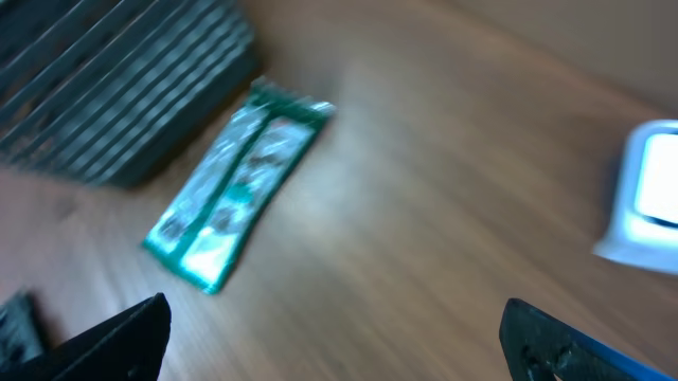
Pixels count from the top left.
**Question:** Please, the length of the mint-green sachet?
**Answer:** ~29.1 cm

